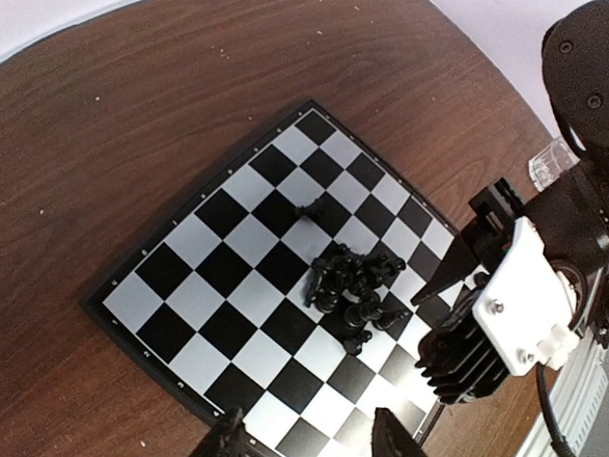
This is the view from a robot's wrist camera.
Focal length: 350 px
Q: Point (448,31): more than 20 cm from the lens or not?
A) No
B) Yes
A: B
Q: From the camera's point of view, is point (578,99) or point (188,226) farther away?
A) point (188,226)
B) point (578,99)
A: A
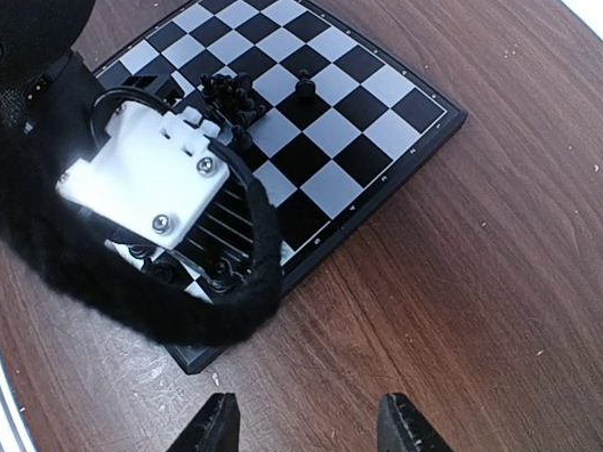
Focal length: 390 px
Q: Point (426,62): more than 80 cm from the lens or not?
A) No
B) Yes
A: A
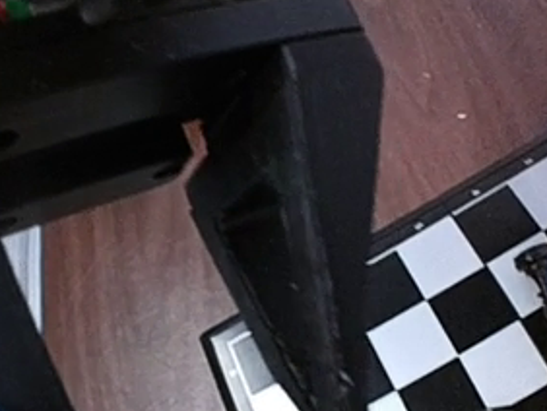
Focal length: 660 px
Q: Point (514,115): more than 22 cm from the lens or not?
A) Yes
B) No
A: A
